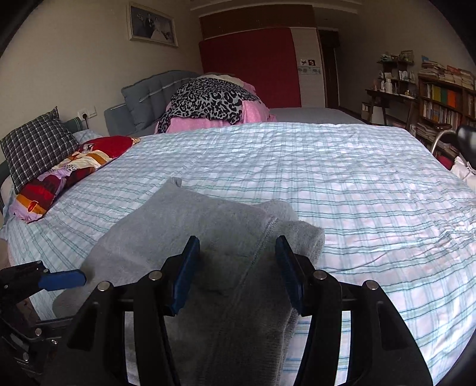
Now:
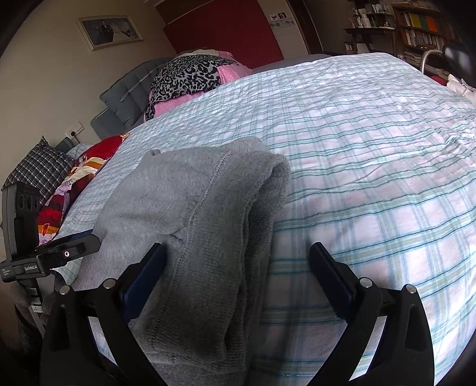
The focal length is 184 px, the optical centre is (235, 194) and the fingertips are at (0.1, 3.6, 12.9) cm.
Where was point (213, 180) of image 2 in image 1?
[261, 245]
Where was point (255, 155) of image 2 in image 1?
[301, 227]
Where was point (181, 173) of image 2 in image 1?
[228, 228]
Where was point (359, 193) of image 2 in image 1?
[367, 276]
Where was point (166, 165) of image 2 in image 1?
[212, 214]
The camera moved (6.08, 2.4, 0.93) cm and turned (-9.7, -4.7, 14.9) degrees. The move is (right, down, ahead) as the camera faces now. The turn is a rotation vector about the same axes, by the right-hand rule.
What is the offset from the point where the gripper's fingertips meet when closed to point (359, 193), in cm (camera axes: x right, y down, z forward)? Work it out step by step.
Same point in image 1: (367, 276)
Lens distortion: too large to triangulate
Estimated depth ≈ 13.1 cm
Right of the camera ≈ 10.5 cm
Down from the camera ≈ -0.1 cm
From the fingertips = (right, down, depth) − fingertips = (10.5, -0.1, 13.1) − (0.1, 3.6, 12.9) = (10.4, -3.7, 0.2) cm
Between the fingers? no
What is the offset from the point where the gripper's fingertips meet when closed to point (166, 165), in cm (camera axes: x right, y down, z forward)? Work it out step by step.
Same point in image 1: (212, 214)
Lens distortion: too large to triangulate
Estimated depth ≈ 15.9 cm
Right of the camera ≈ -6.4 cm
Down from the camera ≈ -2.6 cm
From the fingertips = (right, down, depth) − fingertips = (-6.4, -2.6, 15.9) − (0.1, 3.6, 12.9) = (-6.5, -6.2, 3.0) cm
Between the fingers? no
